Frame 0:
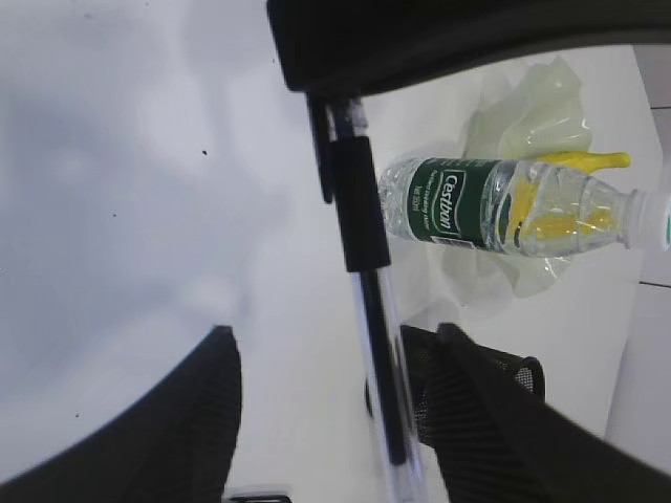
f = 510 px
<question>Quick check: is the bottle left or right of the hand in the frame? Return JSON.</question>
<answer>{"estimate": "right"}</answer>
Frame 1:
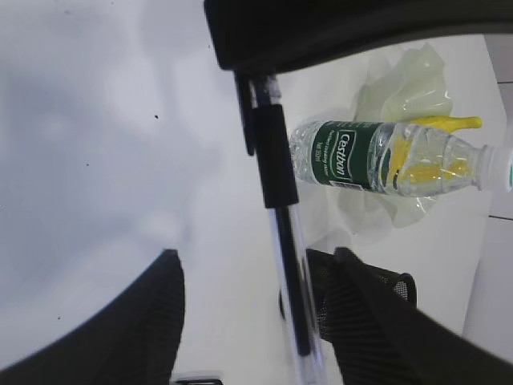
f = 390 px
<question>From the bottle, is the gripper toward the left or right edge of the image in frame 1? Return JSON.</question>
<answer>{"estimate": "left"}</answer>
